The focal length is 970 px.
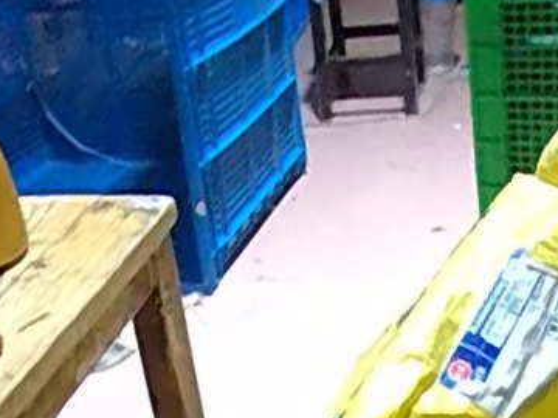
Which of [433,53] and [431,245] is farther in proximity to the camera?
[433,53]

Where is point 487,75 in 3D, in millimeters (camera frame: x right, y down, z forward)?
(313, -201, 1444)

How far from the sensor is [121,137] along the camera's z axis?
210.2cm

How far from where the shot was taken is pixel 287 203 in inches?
77.00

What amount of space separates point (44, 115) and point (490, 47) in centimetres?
117.5

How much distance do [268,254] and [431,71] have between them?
1.103 meters

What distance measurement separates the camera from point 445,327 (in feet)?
2.353

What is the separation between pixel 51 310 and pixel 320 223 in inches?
50.56

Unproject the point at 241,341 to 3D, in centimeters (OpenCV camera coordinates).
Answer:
(-6.6, 23.1, 170.0)

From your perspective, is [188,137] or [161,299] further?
[188,137]

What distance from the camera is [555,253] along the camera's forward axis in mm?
750

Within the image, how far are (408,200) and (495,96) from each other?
0.512m

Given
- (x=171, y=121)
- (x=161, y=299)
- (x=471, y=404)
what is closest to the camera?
(x=471, y=404)

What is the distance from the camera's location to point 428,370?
2.255ft

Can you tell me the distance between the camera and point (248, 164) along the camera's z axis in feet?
6.293

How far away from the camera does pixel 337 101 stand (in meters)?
2.364

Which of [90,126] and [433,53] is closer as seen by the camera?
[90,126]

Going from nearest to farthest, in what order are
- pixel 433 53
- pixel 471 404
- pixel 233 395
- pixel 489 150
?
pixel 471 404 → pixel 489 150 → pixel 233 395 → pixel 433 53

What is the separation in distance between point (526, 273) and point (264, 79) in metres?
1.107

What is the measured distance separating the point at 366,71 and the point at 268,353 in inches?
35.39

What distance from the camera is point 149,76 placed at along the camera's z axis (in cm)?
198.6

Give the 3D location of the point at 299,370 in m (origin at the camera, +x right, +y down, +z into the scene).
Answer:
(0.037, 0.286, 1.723)

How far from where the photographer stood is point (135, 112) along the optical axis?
2046mm
